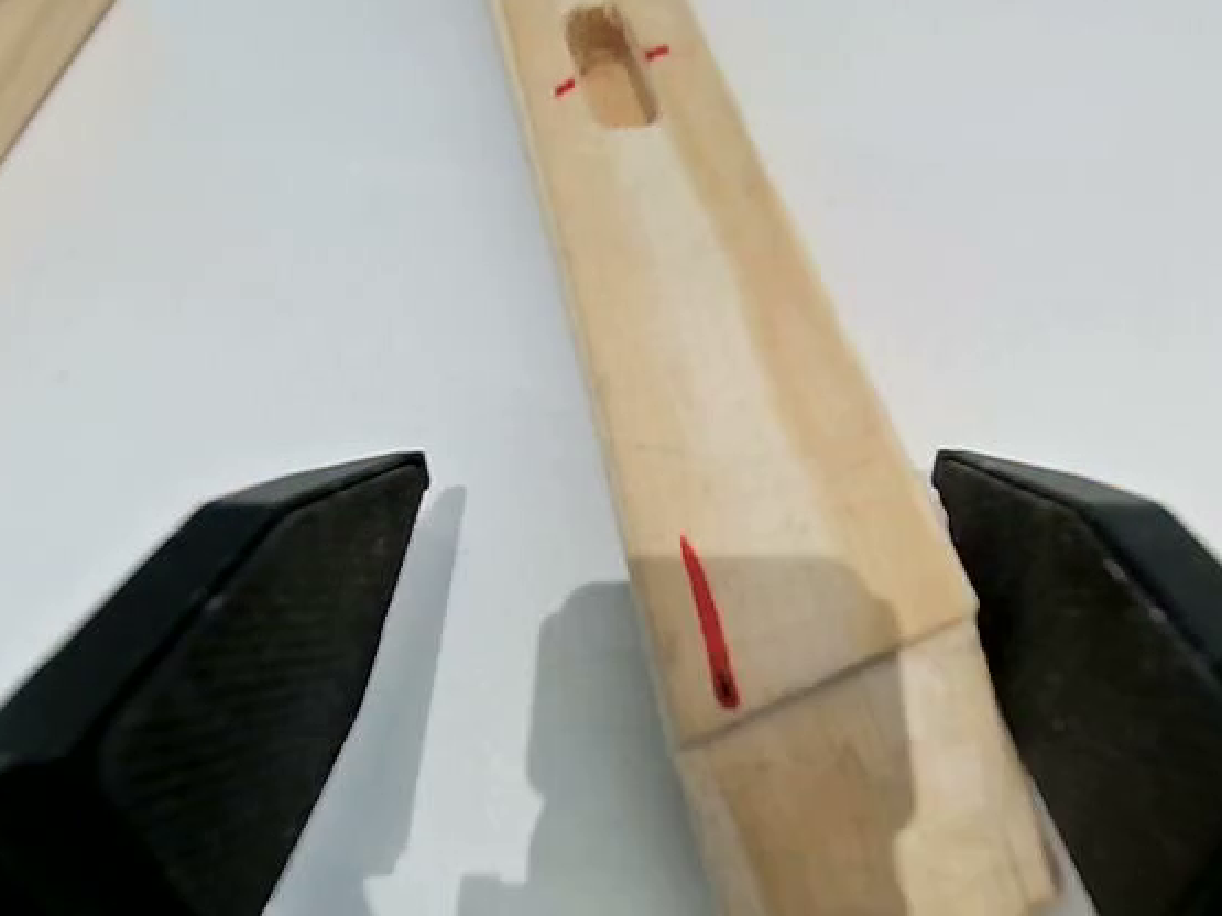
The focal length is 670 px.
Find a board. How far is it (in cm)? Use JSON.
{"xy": [853, 782], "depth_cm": 6.7}
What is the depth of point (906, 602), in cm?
7.2
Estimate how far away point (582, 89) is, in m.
0.116
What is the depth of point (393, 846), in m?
0.092
